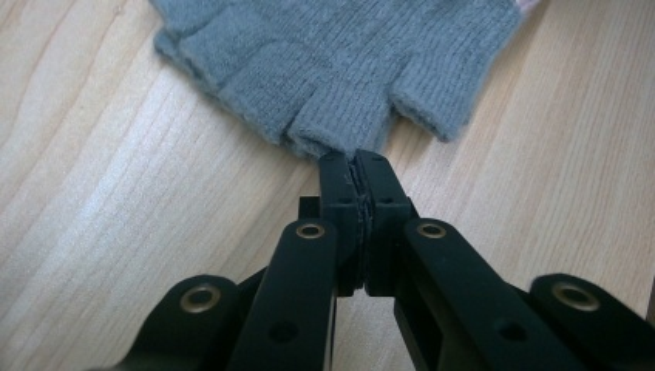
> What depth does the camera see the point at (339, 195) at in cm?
8.4
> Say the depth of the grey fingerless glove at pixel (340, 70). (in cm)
11.5
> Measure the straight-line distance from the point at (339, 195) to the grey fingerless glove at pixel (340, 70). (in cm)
5.3
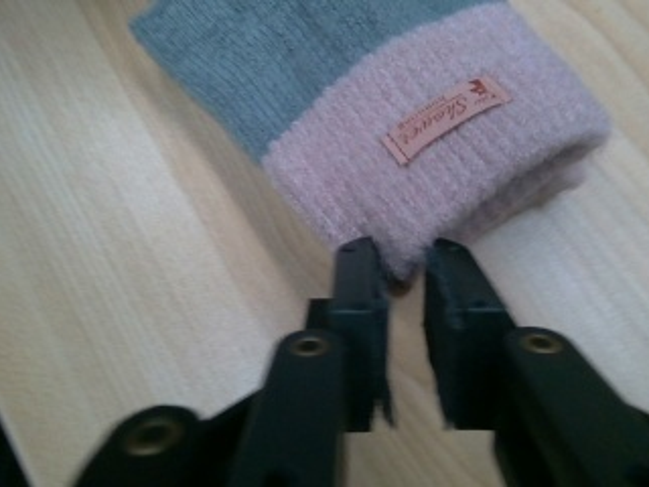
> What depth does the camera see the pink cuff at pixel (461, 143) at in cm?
10.4
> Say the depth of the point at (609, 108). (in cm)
14.2
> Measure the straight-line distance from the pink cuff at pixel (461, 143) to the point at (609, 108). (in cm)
7.7
